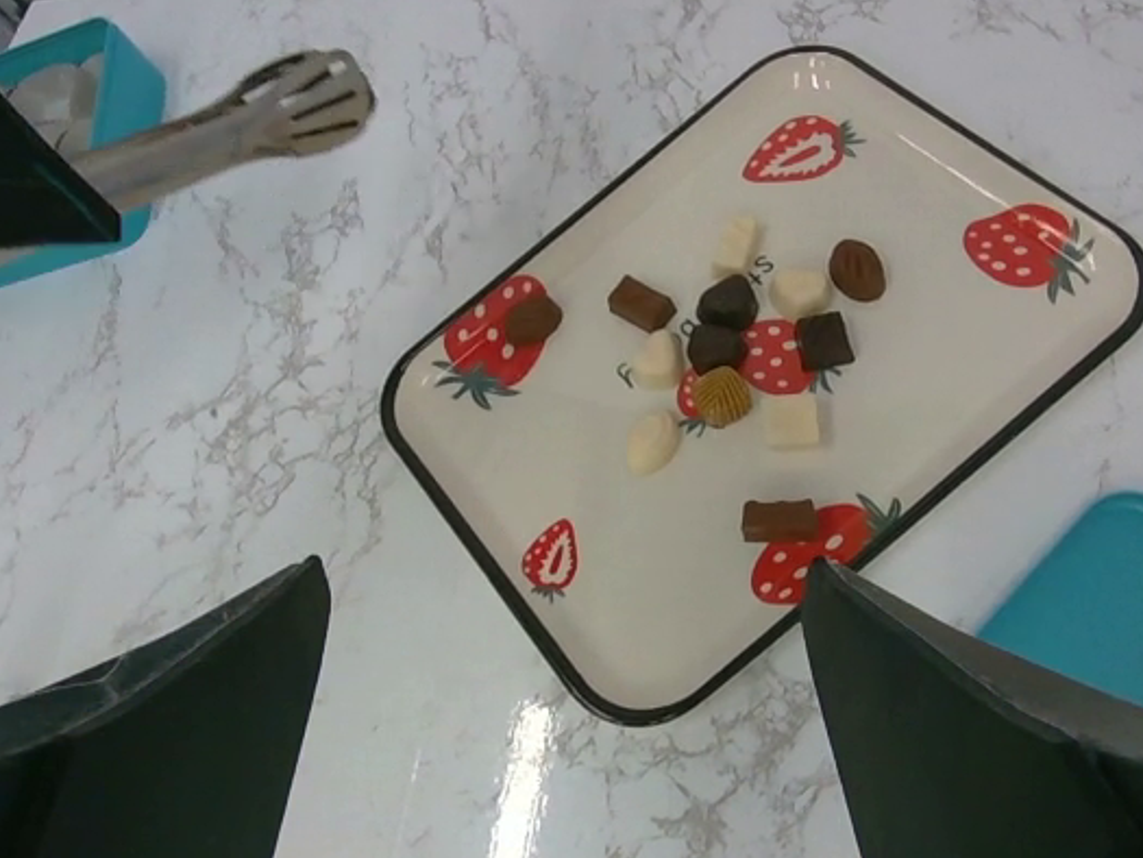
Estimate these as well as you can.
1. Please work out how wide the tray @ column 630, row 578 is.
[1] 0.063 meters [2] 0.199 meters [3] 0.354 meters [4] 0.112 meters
[3] 0.354 meters
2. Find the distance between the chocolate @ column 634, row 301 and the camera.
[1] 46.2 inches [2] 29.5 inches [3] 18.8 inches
[3] 18.8 inches
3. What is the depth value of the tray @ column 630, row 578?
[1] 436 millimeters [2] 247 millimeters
[1] 436 millimeters
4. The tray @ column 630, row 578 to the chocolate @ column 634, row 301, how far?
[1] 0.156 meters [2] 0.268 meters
[1] 0.156 meters
